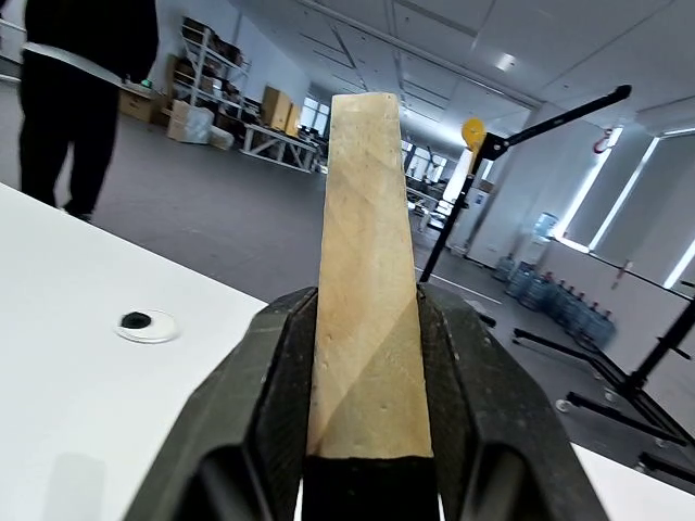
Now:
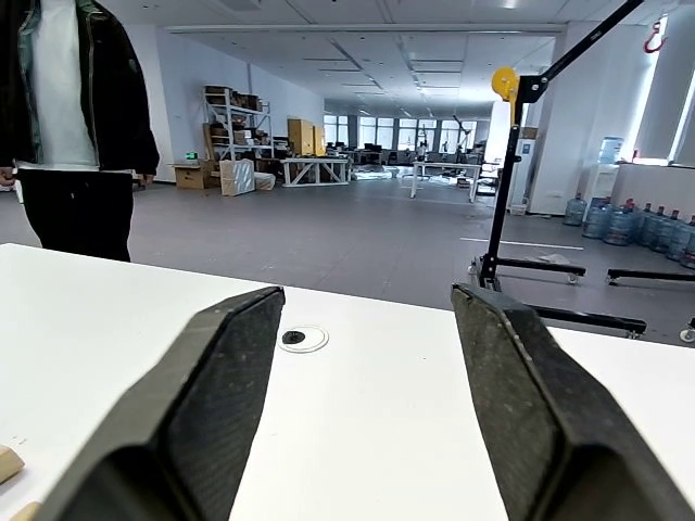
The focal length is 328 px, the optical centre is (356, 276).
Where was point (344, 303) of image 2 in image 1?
[225, 297]
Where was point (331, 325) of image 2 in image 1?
[193, 318]
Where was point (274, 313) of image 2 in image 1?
on the gripper
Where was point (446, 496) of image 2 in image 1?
out of view
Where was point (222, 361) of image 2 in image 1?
on the gripper
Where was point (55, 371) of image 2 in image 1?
out of view
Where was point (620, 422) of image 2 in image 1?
on the gripper
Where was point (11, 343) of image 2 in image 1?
out of view
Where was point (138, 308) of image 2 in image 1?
out of view
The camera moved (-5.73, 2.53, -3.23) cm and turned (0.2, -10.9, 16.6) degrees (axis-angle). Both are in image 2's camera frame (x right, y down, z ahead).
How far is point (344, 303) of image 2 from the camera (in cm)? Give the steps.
Same point in image 1: (225, 297)
Lens distortion: small
Corrected for the turn = (225, 297) rotated by (-0.2, 10.9, -16.6) degrees = (303, 323)
Shift in x = 303 - 344 = -41 px
Pixels from centre = 303 - 356 = -53 px
Depth = (focal length * move right - pixels from centre * move ahead) / shift = (328 * (-5.73) - (-53) * (-3.23)) / (-41) = (-1879.44 - 171.19) / (-41) = -2050.63 / (-41) = 50.0 cm
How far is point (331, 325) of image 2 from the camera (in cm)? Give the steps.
Same point in image 1: (193, 318)
Lens distortion: small
Corrected for the turn = (193, 318) rotated by (-0.2, 10.9, -16.6) degrees = (281, 350)
Shift in x = 281 - 331 = -50 px
Pixels from centre = 281 - 356 = -75 px
Depth = (focal length * move right - pixels from centre * move ahead) / shift = (328 * (-5.73) - (-75) * (-3.23)) / (-50) = (-1879.44 - 242.25) / (-50) = -2121.69 / (-50) = 42.4 cm
